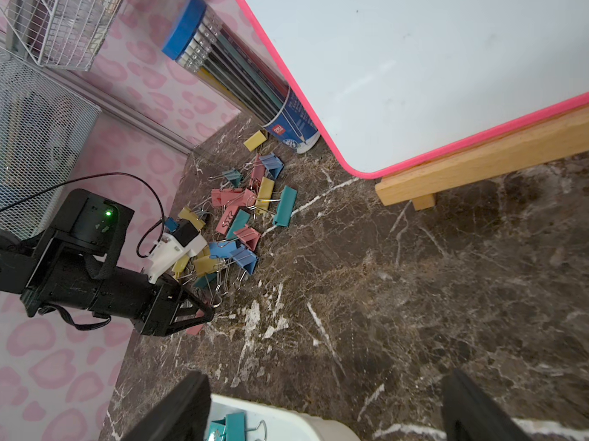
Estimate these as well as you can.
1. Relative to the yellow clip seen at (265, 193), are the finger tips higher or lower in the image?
The finger tips are lower in the image.
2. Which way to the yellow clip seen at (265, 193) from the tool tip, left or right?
I'd say left.
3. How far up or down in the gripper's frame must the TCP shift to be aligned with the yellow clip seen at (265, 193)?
The up/down offset of the yellow clip seen at (265, 193) from the tool axis, in the tool frame, is 6.9 cm down.
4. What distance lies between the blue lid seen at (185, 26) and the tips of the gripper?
Around 33.2 cm to the blue lid seen at (185, 26).
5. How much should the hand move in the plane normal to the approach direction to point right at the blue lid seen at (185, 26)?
To line the gripper up with the blue lid seen at (185, 26) in its own frame, it should move 13.7 cm left and 12.6 cm up.
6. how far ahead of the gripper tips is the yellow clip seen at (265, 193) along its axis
Roughly 35.5 cm.
